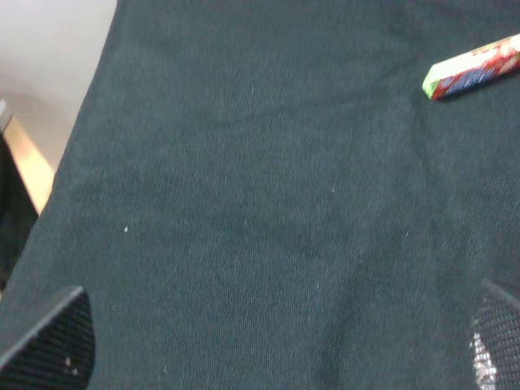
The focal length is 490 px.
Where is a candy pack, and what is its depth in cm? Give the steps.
Location: (473, 71)
Endpoints: (467, 52), (479, 83)
Size in pixels = √((479 - 467)² + (83 - 52)²) = 33 px
Real size ≈ 3.3 cm
Depth = focal length × real size / size in pixels = 490 × 3.3 / 33 = 49.0 cm
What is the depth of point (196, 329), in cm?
35.6
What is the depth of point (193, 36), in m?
0.506
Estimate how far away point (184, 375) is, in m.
0.341
